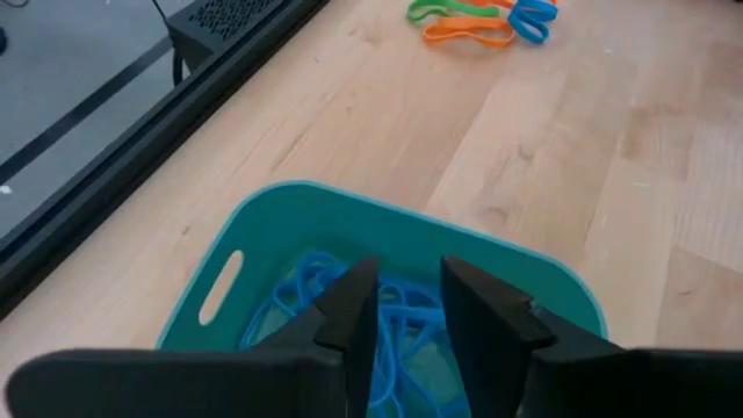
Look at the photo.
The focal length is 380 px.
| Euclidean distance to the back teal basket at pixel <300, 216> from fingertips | 0.084 m. |
